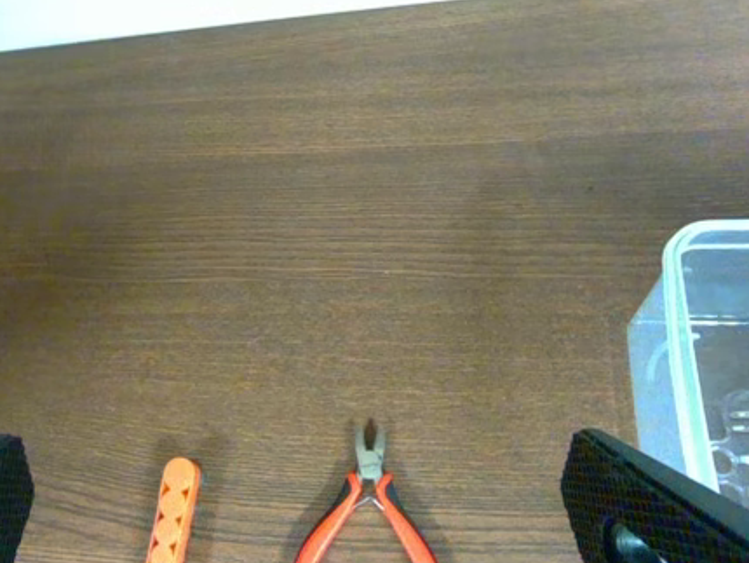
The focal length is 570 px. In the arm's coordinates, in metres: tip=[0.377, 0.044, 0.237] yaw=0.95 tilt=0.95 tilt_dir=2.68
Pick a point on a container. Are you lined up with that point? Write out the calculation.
Container: at (742, 330)
Going straight down, the gripper lands at: (392, 525)
Error right in the image: about 0.201 m
Error up in the image: about 0.099 m
Image right, in the arm's axes = (cos(yaw), sin(yaw)) = (cos(0.95), sin(0.95)) = (0.582, 0.813)
Image up, in the arm's axes = (-sin(yaw), cos(yaw)) = (-0.813, 0.582)
Move = error right * image right + error up * image up = 0.201 * (0.582, 0.813) + 0.099 * (-0.813, 0.582) = (0.036, 0.221) m
Goal = tip + move = (0.377, 0.044) + (0.036, 0.221) = (0.413, 0.265) m
Distance to move = sqrt(0.036^2 + 0.221^2) = 0.224 m
Lined up (within 0.02 m)? 0.224 >= 0.02, so no
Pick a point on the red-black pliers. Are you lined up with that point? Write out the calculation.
Red-black pliers: at (371, 455)
Going straight down, the gripper lands at: (392, 525)
Error right in the image: about -0.010 m
Error up in the image: about 0.036 m
Image right, in the arm's axes = (cos(yaw), sin(yaw)) = (cos(0.95), sin(0.95)) = (0.582, 0.813)
Image up, in the arm's axes = (-sin(yaw), cos(yaw)) = (-0.813, 0.582)
Move = error right * image right + error up * image up = -0.010 * (0.582, 0.813) + 0.036 * (-0.813, 0.582) = (-0.035, 0.013) m
Goal = tip + move = (0.377, 0.044) + (-0.035, 0.013) = (0.342, 0.057) m
Distance to move = sqrt((-0.035)^2 + 0.013^2) = 0.037 m
Lined up (within 0.02 m)? 0.037 >= 0.02, so no
